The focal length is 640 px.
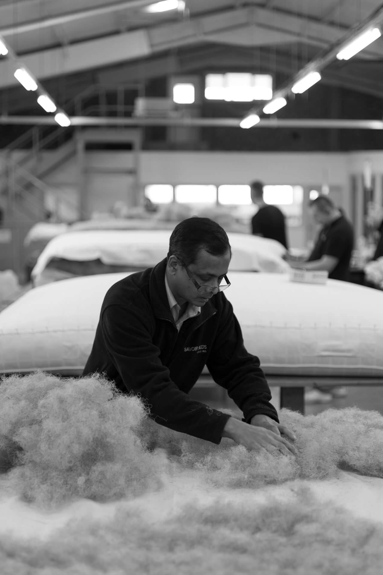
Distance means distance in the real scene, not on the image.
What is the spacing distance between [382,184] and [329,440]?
1258cm

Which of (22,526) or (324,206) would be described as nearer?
(22,526)

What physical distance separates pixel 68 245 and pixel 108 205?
33.7ft

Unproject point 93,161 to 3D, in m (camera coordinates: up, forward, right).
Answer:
(2.69, 13.73, -2.10)

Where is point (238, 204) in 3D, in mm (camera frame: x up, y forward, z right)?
(1805, 14062, 1037)

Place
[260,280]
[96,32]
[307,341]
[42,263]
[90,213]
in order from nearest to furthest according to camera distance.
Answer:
[307,341], [260,280], [42,263], [96,32], [90,213]

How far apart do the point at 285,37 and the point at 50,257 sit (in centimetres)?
920

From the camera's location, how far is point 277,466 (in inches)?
56.8

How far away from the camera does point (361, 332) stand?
7.25 ft

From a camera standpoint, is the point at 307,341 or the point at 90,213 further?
the point at 90,213

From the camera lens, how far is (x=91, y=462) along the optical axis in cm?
142

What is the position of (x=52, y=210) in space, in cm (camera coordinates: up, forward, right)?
(156, 1297, -280)

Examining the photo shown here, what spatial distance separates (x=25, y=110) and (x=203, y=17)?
15.7 ft

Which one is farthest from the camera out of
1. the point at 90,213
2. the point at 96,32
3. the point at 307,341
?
the point at 90,213

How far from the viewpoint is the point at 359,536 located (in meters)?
1.16

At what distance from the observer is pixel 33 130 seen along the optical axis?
1364 centimetres

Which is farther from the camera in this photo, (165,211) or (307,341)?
(165,211)

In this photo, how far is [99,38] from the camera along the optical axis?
11.1 m

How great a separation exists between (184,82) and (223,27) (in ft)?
6.97

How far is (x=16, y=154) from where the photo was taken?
13.7 metres

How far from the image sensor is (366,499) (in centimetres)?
140

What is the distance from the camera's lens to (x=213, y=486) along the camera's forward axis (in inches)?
56.2

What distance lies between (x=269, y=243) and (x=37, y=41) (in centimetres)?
786
